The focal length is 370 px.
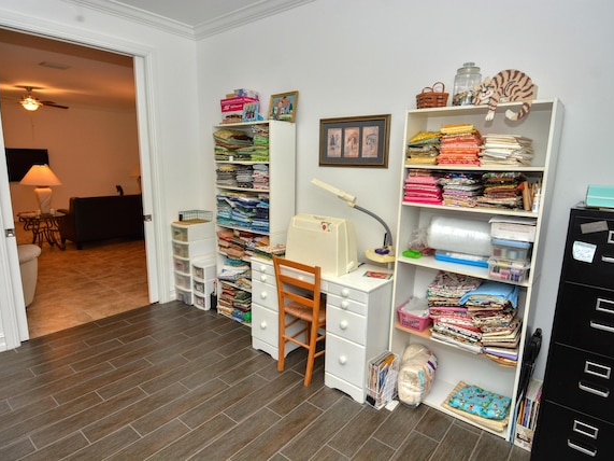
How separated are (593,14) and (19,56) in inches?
209

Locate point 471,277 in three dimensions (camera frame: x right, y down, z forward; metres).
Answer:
(0.98, 0.28, 2.19)

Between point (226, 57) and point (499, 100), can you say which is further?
point (226, 57)

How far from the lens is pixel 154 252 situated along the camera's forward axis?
3641mm

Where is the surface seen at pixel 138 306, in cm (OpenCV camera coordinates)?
(-166, 74, 363)

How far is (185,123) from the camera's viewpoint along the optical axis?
146 inches

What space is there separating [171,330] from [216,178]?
1.38m

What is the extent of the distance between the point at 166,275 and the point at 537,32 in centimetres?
349

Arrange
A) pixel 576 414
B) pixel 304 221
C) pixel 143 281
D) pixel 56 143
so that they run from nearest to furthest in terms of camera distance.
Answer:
pixel 576 414, pixel 304 221, pixel 143 281, pixel 56 143

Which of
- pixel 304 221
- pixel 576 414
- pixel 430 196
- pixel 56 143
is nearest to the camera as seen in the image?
pixel 576 414

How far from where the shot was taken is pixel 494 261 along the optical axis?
6.13ft

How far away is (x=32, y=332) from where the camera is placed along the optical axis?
3.05 metres

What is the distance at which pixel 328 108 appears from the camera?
275 cm

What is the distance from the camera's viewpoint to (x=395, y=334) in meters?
2.35

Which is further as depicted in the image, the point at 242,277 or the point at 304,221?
the point at 242,277

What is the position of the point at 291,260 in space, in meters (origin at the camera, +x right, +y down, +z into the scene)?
(-0.11, 0.21, 2.57)

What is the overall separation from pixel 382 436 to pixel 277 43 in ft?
9.44

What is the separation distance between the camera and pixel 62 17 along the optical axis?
2.83 m

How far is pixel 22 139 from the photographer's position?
7.32 m

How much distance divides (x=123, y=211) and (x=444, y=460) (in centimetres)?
589

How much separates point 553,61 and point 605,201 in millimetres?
784

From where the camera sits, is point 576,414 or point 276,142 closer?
point 576,414

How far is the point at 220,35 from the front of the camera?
3436 millimetres
